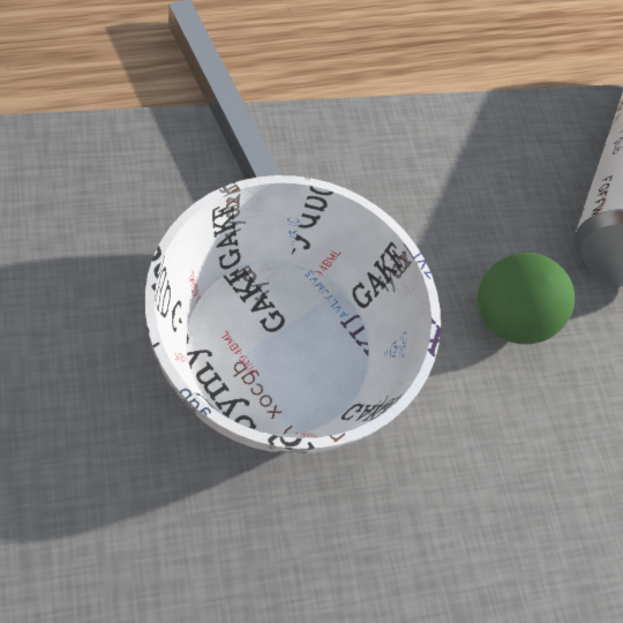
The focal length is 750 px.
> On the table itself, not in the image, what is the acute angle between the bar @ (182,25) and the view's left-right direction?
64°.
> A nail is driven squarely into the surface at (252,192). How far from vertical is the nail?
84°.
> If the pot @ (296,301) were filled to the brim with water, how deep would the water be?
1.7 inches.
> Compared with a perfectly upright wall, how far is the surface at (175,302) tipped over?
22°.
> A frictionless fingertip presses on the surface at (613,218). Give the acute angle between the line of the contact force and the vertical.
65°.
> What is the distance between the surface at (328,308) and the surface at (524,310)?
3.2 inches.
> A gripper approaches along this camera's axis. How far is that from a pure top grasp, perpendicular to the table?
27°.
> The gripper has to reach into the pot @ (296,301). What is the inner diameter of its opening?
4.1 inches.
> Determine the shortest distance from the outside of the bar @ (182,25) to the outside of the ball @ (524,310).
3.6 inches.
